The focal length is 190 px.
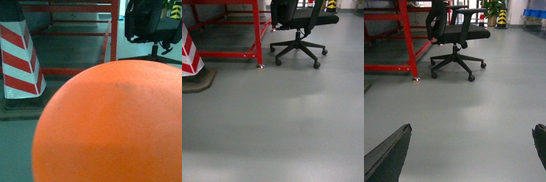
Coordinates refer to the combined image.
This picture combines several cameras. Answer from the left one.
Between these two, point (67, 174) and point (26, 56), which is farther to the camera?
point (26, 56)

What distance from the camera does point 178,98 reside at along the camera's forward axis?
0.242ft

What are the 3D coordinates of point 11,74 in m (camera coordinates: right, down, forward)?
(-0.448, -0.092, 1.096)

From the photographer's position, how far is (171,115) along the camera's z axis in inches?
2.69

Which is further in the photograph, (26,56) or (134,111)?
(26,56)

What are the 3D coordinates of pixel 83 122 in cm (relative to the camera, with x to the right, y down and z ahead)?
(-0.3, 1.2, 7.0)

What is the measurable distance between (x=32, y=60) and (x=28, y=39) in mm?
121

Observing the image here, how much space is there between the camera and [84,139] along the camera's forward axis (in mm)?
66

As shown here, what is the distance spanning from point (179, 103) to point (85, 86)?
0.04 metres

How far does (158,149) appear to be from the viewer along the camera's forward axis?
0.199ft

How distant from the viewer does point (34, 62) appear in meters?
1.15

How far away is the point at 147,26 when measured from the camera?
4.298 feet

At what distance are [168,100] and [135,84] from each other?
0.02 metres

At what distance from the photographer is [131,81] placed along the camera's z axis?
84mm

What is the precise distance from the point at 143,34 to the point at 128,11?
215mm

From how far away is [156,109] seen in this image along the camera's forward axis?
70mm

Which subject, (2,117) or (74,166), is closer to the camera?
(74,166)

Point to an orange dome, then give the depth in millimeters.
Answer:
(145, 142), 62 millimeters
